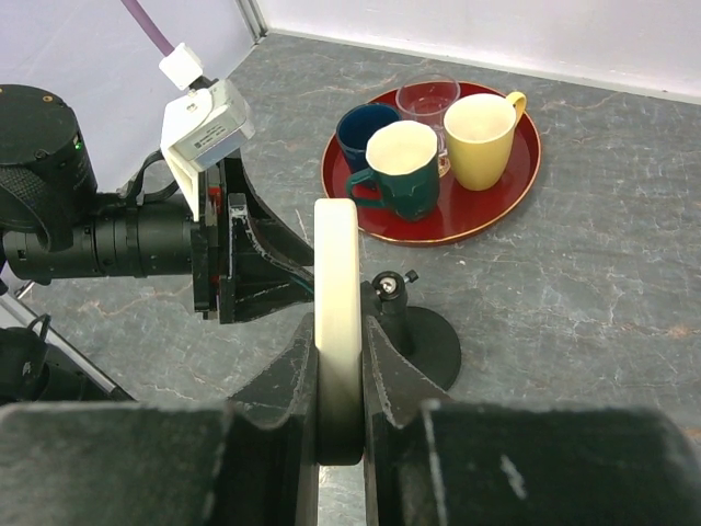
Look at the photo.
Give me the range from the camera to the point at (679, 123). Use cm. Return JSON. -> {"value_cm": 55.5}
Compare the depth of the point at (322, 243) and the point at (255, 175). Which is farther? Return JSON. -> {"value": "point at (255, 175)"}
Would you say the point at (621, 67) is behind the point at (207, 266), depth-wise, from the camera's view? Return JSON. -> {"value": true}
